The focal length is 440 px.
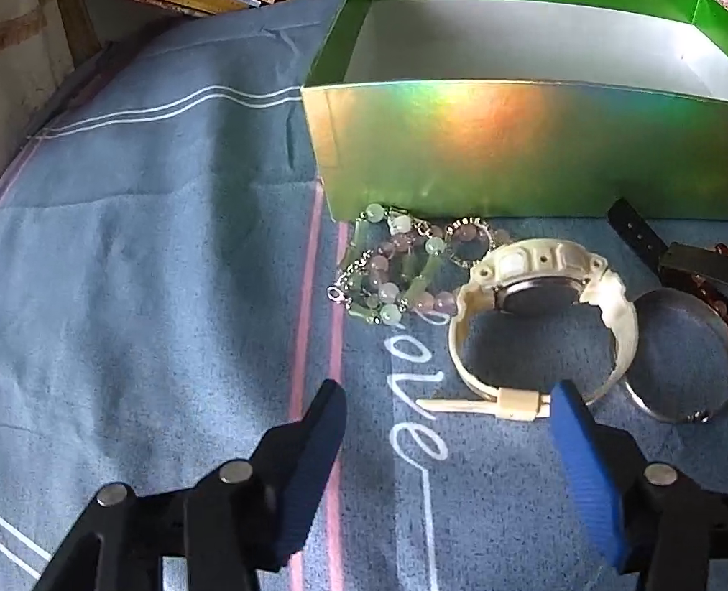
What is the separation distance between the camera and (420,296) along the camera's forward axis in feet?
0.570

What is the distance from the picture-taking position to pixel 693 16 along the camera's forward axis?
0.746 feet

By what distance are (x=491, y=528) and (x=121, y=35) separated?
0.599 metres

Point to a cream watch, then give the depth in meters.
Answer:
(541,322), 0.161 meters

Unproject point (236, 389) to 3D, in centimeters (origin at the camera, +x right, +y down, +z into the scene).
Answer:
(-5.0, 3.6, 16.3)

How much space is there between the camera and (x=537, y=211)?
0.603 feet

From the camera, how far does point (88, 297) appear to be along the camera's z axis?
20.6 cm

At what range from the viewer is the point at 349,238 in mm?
199

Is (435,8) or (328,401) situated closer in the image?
(328,401)

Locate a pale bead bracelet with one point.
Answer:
(397,275)

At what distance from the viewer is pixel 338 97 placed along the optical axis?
146mm

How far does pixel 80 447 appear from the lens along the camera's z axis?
0.519ft

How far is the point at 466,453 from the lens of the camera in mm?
139

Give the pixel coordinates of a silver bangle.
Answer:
(685, 360)

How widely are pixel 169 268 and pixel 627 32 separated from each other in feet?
1.178

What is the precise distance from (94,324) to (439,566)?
19.0 cm

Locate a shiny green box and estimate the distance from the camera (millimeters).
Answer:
(574, 156), 154 millimeters

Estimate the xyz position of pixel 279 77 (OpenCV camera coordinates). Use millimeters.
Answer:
(-68, -159, 297)

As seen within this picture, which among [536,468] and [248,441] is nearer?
[536,468]

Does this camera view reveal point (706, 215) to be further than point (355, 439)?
Yes

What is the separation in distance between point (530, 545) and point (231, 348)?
13.2 cm
